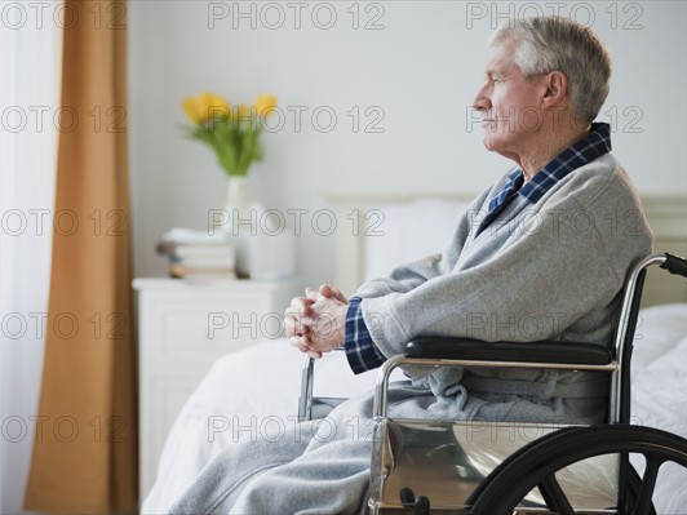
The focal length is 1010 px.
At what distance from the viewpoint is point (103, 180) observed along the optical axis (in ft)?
10.7

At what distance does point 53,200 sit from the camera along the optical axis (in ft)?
10.2

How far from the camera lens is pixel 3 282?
2831 mm

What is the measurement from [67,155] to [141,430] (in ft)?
3.00

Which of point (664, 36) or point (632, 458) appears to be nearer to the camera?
point (632, 458)

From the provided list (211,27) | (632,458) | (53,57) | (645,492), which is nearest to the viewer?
(645,492)

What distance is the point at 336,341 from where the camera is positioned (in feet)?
5.16

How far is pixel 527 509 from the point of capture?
1396 millimetres

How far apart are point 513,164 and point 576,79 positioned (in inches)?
74.9

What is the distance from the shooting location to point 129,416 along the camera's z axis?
350 cm

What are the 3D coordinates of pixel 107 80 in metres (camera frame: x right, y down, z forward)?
(-0.77, -0.58, 3.32)

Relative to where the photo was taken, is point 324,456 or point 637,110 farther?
point 637,110

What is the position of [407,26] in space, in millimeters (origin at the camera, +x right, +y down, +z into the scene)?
(225, -814, 3574)

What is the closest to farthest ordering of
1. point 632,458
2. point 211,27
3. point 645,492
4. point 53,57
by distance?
point 645,492, point 632,458, point 53,57, point 211,27

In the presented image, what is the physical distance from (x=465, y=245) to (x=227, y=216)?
6.10ft

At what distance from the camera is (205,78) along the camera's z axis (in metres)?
3.73

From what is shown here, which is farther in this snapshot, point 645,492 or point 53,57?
point 53,57

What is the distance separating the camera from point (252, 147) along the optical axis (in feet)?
11.7

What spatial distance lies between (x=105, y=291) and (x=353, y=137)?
1.04 m

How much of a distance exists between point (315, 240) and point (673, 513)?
2.11 metres

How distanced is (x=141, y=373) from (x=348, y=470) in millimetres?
2006

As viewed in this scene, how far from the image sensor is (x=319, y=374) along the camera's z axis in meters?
2.26

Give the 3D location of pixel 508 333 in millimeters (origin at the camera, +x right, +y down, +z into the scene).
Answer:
(230, 107, 1423)
